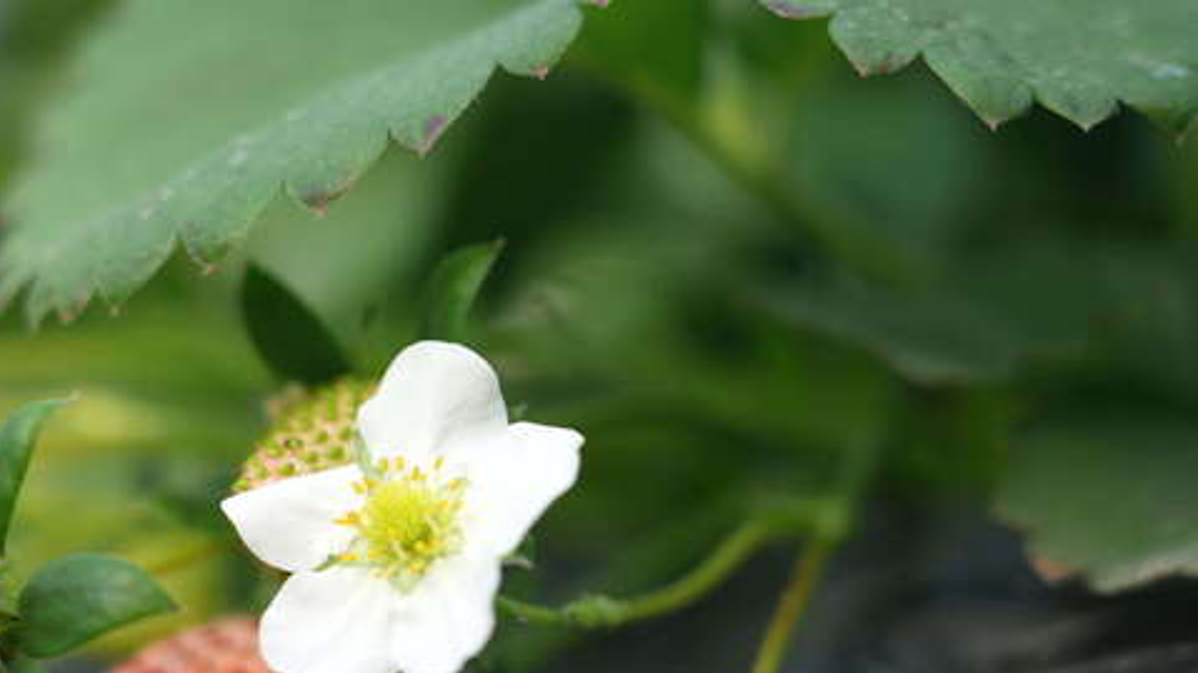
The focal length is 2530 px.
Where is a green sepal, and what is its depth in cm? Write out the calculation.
Position in the image: (83, 601)
Edges: (21, 621), (153, 581)
Apparent size = √((153 − 21)² + (621 − 581)²) = 138 px
True size ≈ 1.0 cm
Distance from the camera = focal length × true size / apparent size = 2530 × 1.0 / 138 = 18.3 cm
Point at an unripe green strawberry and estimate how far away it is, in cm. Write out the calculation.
Position in the image: (308, 434)
Edges: (233, 491), (371, 381)
Apparent size = √((371 − 233)² + (491 − 381)²) = 176 px
True size ≈ 1.4 cm
Distance from the camera = focal length × true size / apparent size = 2530 × 1.4 / 176 = 20.1 cm
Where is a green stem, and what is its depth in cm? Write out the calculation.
Position in the image: (654, 599)
Edges: (523, 621), (779, 531)
Apparent size = √((779 − 523)² + (621 − 531)²) = 271 px
True size ≈ 2.2 cm
Distance from the camera = focal length × true size / apparent size = 2530 × 2.2 / 271 = 20.5 cm
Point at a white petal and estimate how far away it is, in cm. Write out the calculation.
Position in the image: (433, 404)
Edges: (358, 431), (498, 381)
Apparent size = √((498 − 358)² + (431 − 381)²) = 149 px
True size ≈ 1.1 cm
Distance from the camera = focal length × true size / apparent size = 2530 × 1.1 / 149 = 18.7 cm
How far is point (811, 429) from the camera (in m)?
0.263
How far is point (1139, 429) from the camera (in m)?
0.236
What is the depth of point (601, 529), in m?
0.273
